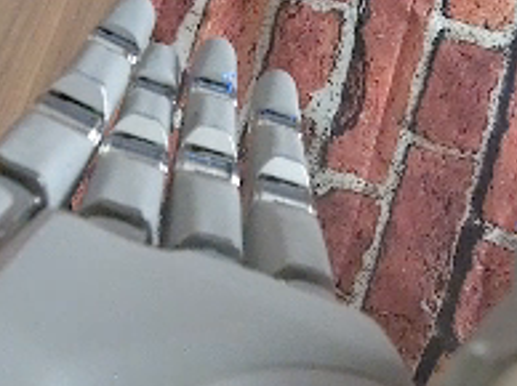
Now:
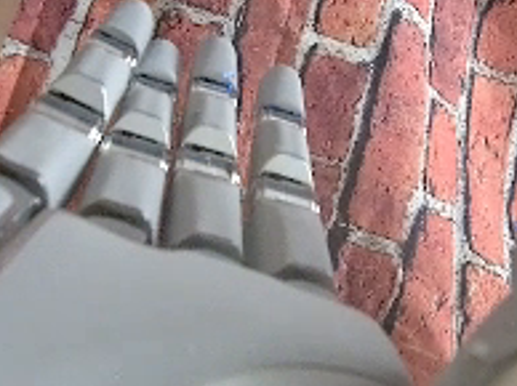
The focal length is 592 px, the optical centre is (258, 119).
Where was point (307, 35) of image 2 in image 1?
[435, 20]
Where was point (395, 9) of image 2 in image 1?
out of view
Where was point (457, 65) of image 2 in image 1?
out of view
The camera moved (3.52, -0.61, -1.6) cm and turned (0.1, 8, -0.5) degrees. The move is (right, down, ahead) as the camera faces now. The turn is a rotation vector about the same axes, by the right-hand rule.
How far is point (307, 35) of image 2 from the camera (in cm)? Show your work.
Same point in image 1: (435, 20)
Lens distortion: small, but non-square pixels can throw off triangulation
Depth by eye ≈ 53.8 cm
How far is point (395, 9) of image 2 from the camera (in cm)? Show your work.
Same point in image 1: out of view, so can't triangulate
Depth by eye ≈ 54.9 cm
